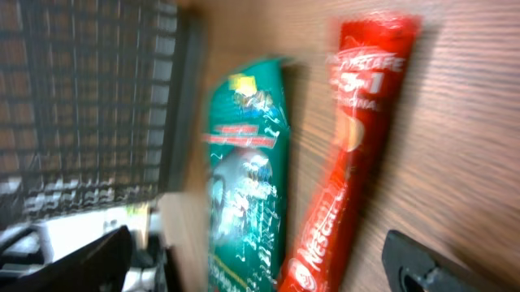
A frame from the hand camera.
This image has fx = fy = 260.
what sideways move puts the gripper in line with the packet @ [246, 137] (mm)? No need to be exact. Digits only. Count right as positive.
-10

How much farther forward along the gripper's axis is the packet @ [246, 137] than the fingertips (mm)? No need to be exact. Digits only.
123

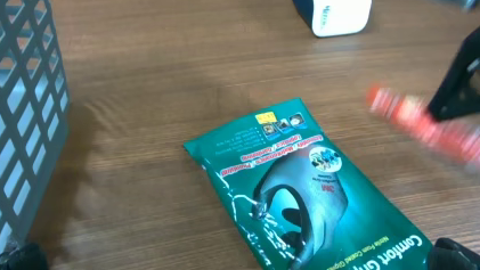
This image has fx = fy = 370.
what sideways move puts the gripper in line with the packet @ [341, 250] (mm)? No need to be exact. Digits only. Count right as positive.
79

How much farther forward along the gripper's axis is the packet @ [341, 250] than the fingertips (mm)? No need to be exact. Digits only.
145

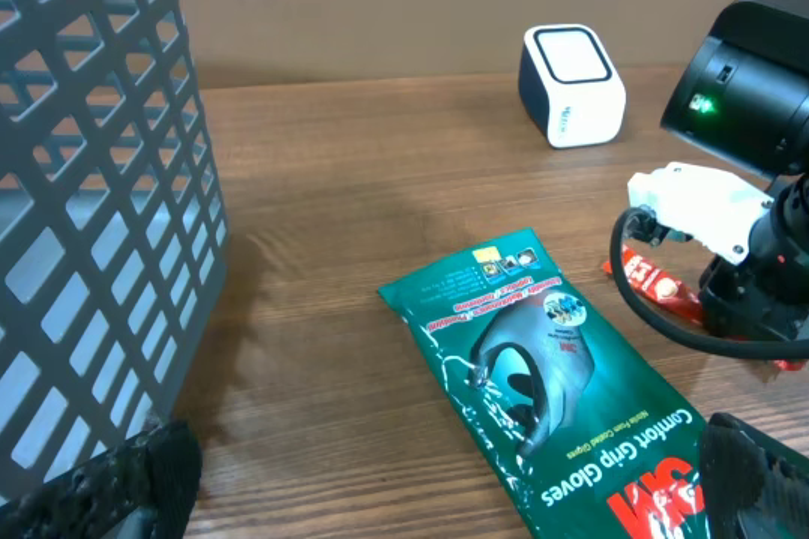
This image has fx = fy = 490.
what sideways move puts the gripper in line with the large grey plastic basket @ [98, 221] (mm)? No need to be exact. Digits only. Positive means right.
-141

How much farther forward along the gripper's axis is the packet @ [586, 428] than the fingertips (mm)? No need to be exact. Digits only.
145

